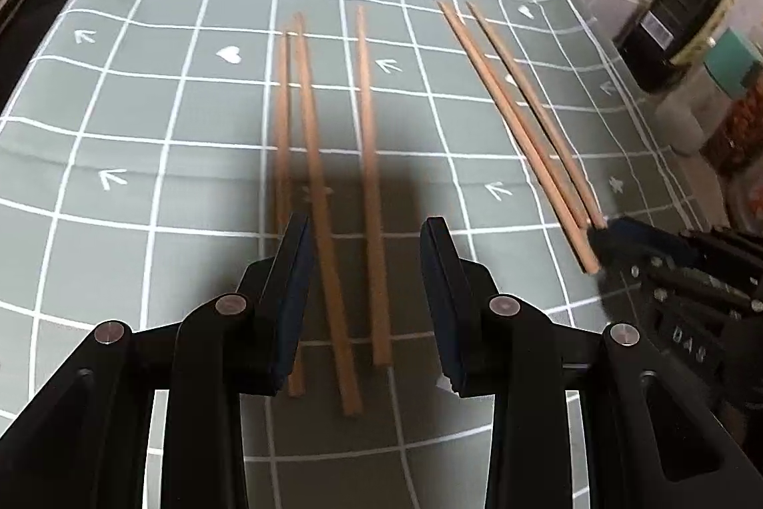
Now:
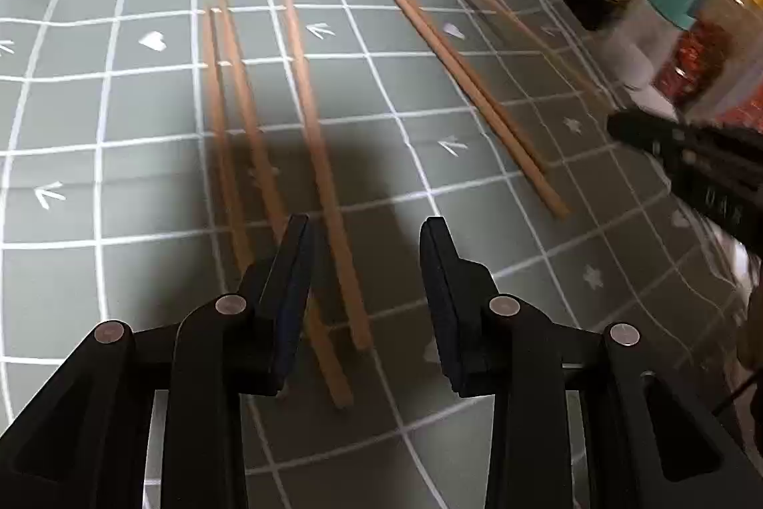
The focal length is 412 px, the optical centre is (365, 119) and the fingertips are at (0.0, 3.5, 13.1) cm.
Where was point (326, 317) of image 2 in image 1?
[351, 332]
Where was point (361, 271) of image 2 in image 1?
[392, 294]
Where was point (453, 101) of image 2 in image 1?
[505, 148]
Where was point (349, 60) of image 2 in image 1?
[412, 97]
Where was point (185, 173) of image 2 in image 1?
[243, 180]
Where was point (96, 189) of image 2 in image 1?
[158, 181]
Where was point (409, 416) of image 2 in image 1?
[422, 433]
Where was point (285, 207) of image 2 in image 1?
[331, 225]
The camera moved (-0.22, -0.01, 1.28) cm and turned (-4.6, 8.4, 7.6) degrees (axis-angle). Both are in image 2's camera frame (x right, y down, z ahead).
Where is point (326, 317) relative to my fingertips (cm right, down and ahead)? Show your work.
Same point in image 1: (351, 332)
Lens distortion: too large to triangulate
Depth ≈ 14.4 cm
Right of the camera ≈ -1.5 cm
Down from the camera ≈ 7.6 cm
Offset = (right, down, depth) - fingertips = (-1.5, 7.6, 14.4) - (0.0, 3.5, 13.1) = (-1.5, 4.1, 1.3) cm
Is that point where the fingertips would close? no
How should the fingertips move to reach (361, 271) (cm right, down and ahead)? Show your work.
Same point in image 1: (392, 294)
Lens distortion: too large to triangulate
Depth ≈ 15.9 cm
Right of the camera ≈ -0.2 cm
Down from the camera ≈ 6.2 cm
Offset = (right, down, depth) - fingertips = (-0.2, 6.2, 15.9) - (0.0, 3.5, 13.1) = (-0.2, 2.7, 2.8) cm
Is that point where the fingertips would close? no
